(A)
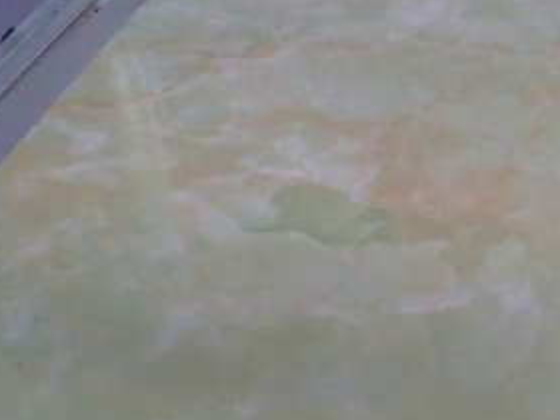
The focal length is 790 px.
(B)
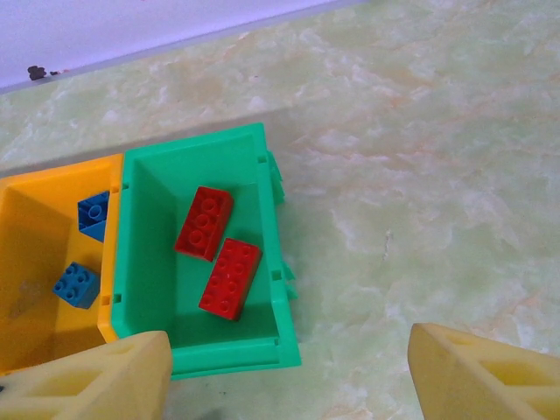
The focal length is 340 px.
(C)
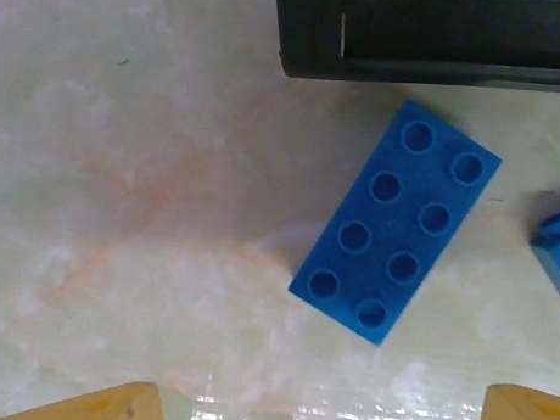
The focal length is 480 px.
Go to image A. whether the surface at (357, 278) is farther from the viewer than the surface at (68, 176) no
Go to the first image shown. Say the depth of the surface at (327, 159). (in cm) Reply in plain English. The camera is 27.8 centimetres from the surface at (327, 159).
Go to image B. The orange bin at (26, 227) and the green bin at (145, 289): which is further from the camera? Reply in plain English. The orange bin, by depth.
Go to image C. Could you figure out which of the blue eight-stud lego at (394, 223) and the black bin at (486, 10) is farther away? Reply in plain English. the blue eight-stud lego
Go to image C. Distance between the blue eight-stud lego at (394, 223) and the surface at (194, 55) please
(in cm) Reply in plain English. Roughly 8.3 centimetres in a straight line.
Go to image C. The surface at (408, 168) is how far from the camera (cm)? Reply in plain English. Somewhere near 13.2 centimetres.
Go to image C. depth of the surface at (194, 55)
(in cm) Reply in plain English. I'd estimate 15.7 centimetres.
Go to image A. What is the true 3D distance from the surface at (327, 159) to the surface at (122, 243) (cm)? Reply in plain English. It's about 7.4 centimetres.
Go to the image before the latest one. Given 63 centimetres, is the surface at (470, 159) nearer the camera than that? yes
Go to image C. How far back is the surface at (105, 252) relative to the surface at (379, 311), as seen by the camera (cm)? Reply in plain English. It's 2.9 centimetres farther away.
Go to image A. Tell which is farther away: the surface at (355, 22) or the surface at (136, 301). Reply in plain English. The surface at (355, 22) is the farther one.
